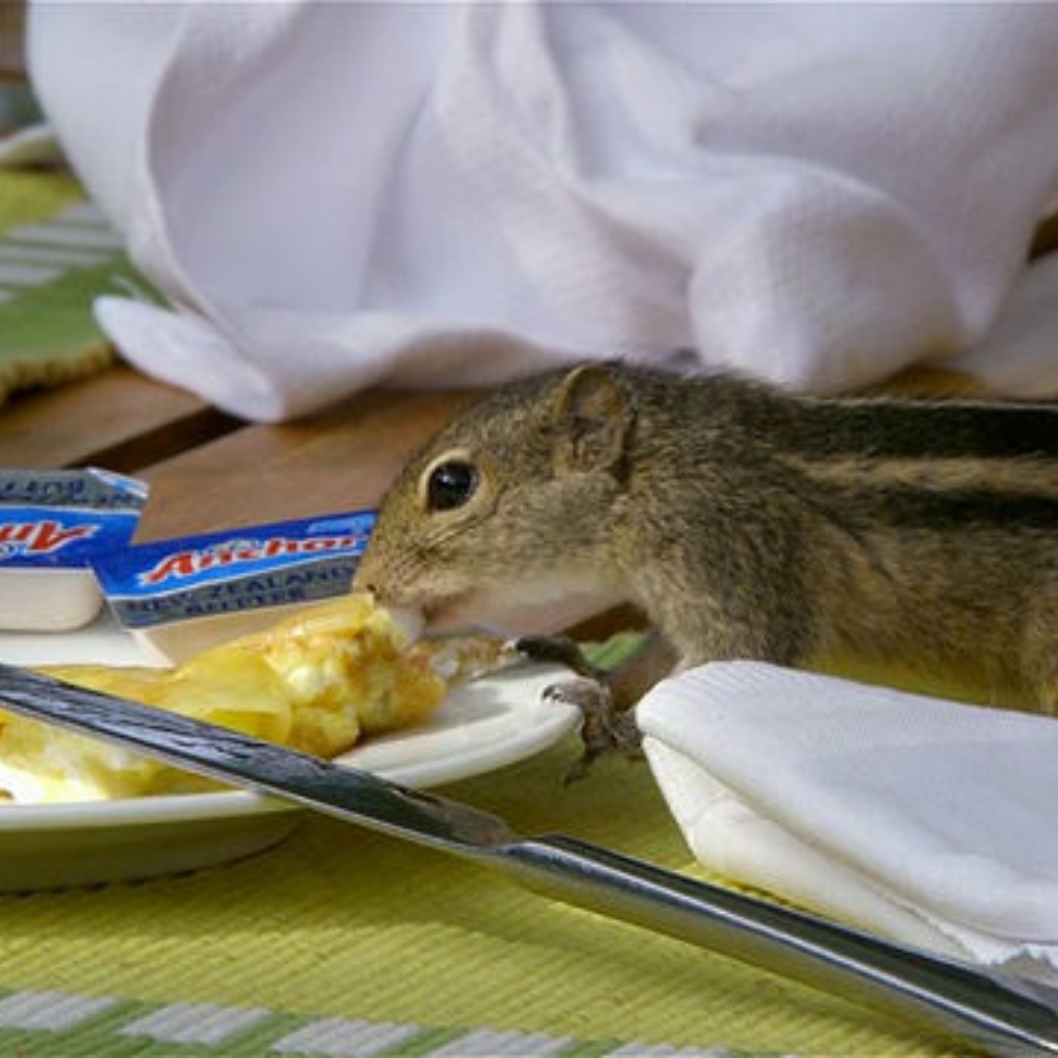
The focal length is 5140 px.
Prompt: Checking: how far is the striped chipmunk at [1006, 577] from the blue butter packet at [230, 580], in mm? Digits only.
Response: 120

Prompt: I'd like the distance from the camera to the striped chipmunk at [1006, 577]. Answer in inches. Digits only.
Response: 31

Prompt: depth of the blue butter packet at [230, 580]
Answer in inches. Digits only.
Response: 30

